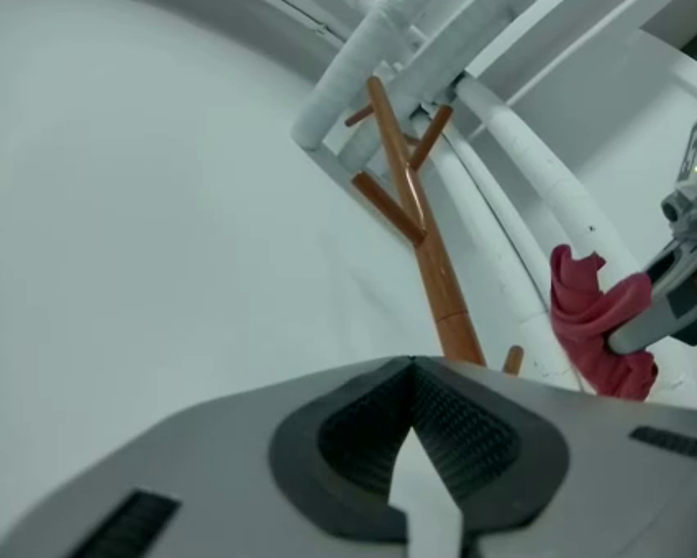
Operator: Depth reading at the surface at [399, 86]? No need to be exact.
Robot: 605 mm
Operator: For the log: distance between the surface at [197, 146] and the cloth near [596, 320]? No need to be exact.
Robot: 755 mm
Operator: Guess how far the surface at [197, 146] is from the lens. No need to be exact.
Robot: 529 mm
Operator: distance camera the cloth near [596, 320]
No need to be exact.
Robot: 107 mm
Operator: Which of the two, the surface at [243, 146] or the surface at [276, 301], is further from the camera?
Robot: The surface at [243, 146]
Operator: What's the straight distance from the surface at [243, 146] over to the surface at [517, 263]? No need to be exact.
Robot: 732 mm
